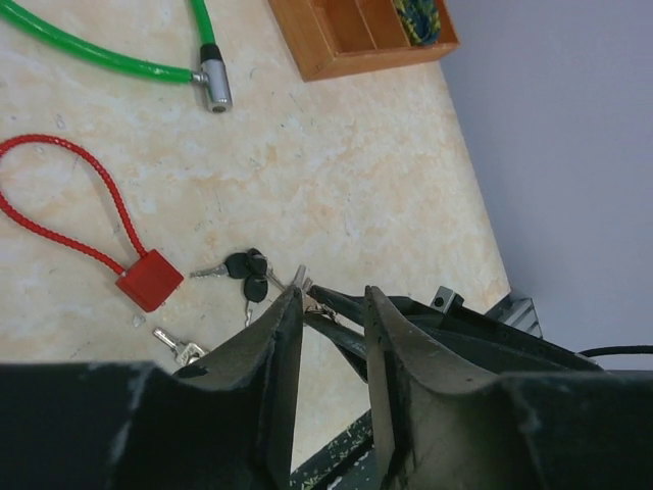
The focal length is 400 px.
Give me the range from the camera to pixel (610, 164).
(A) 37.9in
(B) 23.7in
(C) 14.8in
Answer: (B) 23.7in
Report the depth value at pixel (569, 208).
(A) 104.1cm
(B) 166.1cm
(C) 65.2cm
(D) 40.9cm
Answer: (C) 65.2cm
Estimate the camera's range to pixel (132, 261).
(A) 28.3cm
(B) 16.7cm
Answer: (A) 28.3cm
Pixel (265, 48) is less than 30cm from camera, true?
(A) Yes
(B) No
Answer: (B) No
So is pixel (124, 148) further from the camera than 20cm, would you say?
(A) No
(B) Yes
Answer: (B) Yes
